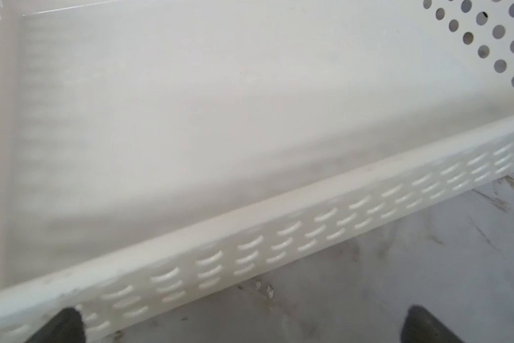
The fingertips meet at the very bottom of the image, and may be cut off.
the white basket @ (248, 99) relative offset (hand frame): Right 2mm, up 11mm and forward 145mm
